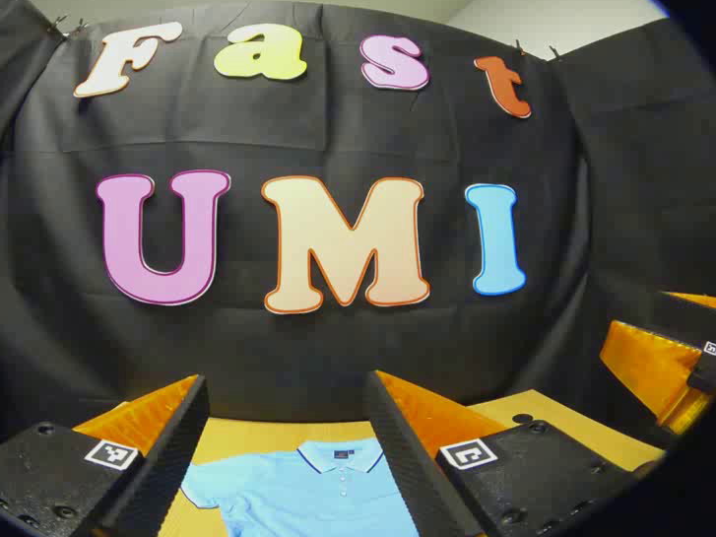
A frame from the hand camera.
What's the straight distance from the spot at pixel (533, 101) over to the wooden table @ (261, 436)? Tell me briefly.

Approximately 1.239 m.

